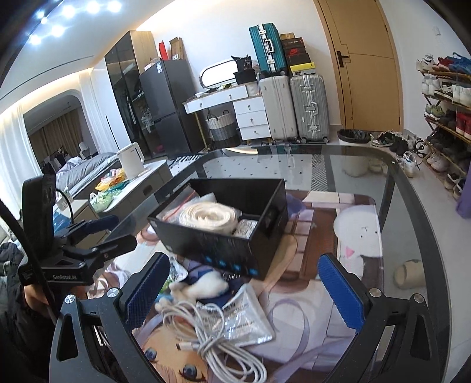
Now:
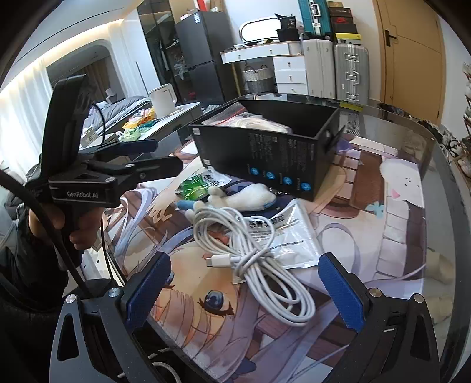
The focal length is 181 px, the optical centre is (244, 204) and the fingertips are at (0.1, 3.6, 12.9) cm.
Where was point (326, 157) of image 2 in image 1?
[271, 239]
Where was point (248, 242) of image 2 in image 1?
[204, 333]
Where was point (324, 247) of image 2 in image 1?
[274, 323]
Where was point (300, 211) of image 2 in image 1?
[248, 297]
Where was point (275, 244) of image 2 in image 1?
[230, 327]
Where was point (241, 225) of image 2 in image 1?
[197, 319]
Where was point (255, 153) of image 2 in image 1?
[205, 246]
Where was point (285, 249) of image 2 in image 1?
[239, 331]
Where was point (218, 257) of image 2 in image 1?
[183, 344]
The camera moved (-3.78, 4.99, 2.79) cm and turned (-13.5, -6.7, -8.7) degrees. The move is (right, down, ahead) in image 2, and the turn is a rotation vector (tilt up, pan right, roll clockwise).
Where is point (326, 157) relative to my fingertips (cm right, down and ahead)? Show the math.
Match in image 1: (271, 239)
Lens distortion: too large to triangulate
Depth ≈ 18.2 cm
Right of the camera ≈ 9.1 cm
Down from the camera ≈ -5.2 cm
Offset = (right, down, depth) - fingertips = (9.1, -5.2, 18.2) - (0.1, 3.6, 12.9) = (9.0, -8.8, 5.3) cm
Would the fingertips close on that exact spot? no
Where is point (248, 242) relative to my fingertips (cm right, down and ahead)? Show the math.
Match in image 1: (204, 333)
Lens distortion: too large to triangulate
Depth ≈ 13.1 cm
Right of the camera = (x - centre x) · depth / focal length = (248 - 244) · 13.1 / 181 = 0.3 cm
Down from the camera = (y - centre y) · depth / focal length = (242 - 204) · 13.1 / 181 = 2.8 cm
Offset = (right, down, depth) - fingertips = (0.3, 2.8, 13.1) - (0.1, 3.6, 12.9) = (0.2, -0.8, 0.2) cm
Would the fingertips close on that exact spot? yes
